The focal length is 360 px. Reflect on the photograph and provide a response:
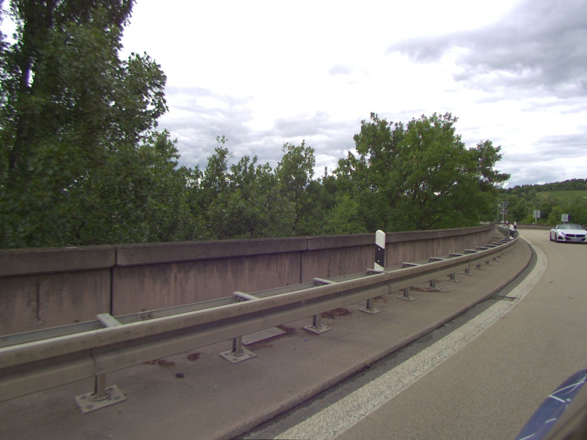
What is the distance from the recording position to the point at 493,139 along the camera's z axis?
25144mm

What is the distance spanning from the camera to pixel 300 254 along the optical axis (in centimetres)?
581

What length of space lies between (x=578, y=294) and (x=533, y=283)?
4.12 feet

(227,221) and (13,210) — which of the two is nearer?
(13,210)

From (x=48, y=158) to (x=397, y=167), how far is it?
21.9m

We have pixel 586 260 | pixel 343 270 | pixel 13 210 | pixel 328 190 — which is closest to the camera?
pixel 13 210

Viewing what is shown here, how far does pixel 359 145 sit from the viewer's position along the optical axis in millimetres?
22087

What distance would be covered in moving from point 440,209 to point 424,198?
6.08 feet

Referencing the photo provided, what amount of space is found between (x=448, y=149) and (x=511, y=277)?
12.0 meters

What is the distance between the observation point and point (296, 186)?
2281cm

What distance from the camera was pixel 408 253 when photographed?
9.02 meters

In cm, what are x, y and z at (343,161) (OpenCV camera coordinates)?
(352, -404, 2618)

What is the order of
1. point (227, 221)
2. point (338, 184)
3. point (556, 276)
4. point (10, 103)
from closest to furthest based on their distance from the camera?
point (10, 103) < point (227, 221) < point (556, 276) < point (338, 184)

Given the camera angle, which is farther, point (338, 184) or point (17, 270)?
point (338, 184)

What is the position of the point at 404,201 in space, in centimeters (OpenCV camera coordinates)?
(608, -98, 2062)

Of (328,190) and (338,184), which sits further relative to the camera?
(328,190)

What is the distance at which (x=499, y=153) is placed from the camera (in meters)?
22.3

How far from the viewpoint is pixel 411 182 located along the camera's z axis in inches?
863

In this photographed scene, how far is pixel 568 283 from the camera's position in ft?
29.7

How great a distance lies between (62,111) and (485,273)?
9.82 metres

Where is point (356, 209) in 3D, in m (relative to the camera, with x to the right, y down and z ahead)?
(3.16, -0.54, 18.76)

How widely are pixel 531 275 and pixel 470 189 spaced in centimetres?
1287

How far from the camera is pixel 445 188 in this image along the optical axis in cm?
2508
